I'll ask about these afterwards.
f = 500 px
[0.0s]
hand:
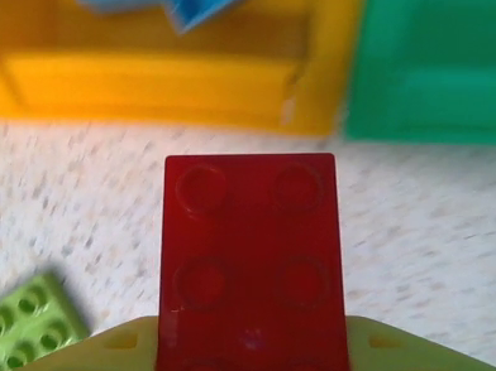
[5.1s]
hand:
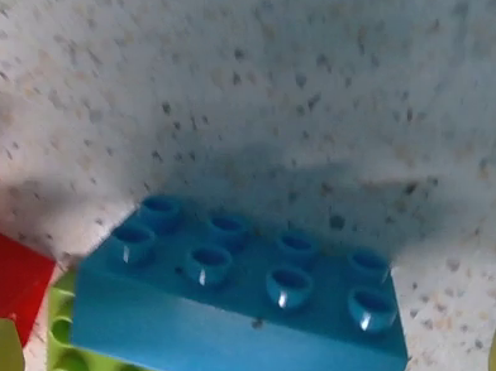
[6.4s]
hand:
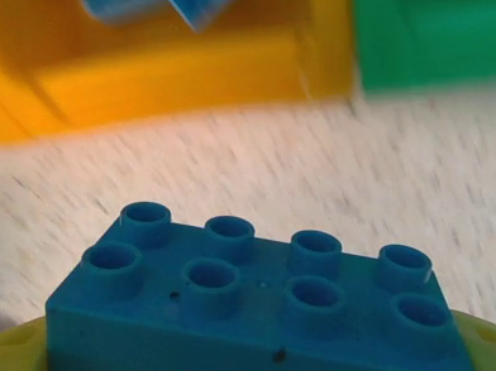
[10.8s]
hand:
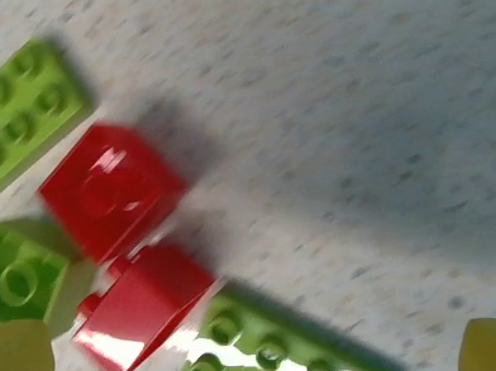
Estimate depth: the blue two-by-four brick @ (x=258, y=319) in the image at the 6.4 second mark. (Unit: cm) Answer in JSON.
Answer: {"value_cm": 7.6}
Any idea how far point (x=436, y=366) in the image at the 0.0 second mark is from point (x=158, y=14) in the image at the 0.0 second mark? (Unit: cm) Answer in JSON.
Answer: {"value_cm": 16.2}
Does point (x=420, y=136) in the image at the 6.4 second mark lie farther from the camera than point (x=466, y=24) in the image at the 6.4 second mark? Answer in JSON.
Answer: {"value": true}
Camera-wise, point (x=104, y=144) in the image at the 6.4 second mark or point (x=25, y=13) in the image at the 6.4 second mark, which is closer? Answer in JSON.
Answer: {"value": "point (x=25, y=13) in the image at the 6.4 second mark"}
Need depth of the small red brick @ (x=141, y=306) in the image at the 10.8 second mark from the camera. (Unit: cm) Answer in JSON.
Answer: {"value_cm": 14.3}
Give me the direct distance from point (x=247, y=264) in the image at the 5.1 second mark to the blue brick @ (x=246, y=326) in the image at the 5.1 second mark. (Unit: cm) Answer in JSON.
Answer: {"value_cm": 1.6}
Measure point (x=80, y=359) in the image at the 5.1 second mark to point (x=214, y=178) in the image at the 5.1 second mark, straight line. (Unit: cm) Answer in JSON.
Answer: {"value_cm": 5.9}
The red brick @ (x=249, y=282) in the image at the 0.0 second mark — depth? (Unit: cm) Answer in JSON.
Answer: {"value_cm": 8.2}
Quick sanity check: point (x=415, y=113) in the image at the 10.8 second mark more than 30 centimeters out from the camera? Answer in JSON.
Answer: {"value": false}
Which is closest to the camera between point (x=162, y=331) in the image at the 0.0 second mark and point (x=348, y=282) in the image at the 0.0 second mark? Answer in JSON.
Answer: {"value": "point (x=162, y=331) in the image at the 0.0 second mark"}
